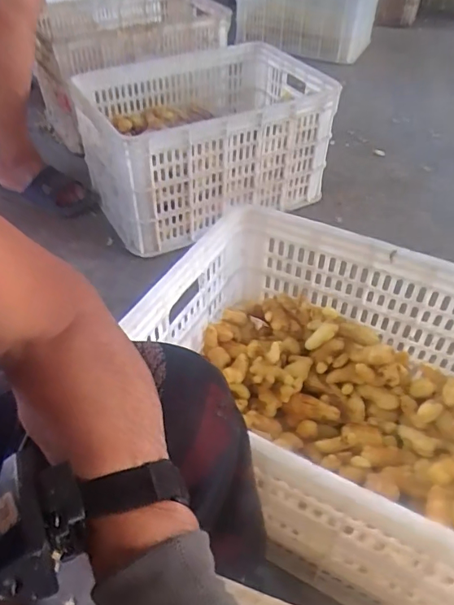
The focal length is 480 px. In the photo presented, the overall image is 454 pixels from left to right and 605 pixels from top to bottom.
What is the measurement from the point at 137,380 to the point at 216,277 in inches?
17.16

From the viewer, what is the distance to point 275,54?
119.1 centimetres

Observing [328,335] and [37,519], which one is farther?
[328,335]

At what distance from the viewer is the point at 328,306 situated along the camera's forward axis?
76.4cm

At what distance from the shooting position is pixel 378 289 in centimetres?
70.4

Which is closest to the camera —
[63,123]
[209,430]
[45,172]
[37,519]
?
[37,519]

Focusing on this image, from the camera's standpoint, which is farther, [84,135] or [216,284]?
[84,135]

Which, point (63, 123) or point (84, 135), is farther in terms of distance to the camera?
point (63, 123)

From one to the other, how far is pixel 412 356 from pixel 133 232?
620 millimetres

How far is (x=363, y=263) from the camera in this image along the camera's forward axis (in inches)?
27.04

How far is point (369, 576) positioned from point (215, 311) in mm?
415

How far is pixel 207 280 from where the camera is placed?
2.293 feet

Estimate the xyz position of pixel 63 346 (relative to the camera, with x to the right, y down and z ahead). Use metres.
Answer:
(-0.098, 0.027, 0.291)

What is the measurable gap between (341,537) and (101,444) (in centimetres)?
34.5

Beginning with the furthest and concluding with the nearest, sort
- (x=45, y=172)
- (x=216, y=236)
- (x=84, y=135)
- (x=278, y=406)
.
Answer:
(x=45, y=172) → (x=84, y=135) → (x=278, y=406) → (x=216, y=236)

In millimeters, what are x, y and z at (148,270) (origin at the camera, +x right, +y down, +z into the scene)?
(-170, -70, 1047)

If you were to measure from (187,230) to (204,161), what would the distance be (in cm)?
16.2

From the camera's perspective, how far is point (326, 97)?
3.533ft

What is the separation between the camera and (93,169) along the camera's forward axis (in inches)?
45.04

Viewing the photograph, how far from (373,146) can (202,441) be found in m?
1.32

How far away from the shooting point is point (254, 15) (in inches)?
76.06

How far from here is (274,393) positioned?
72.7 centimetres

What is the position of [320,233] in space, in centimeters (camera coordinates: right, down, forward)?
(13.4, -9.8, 69.2)
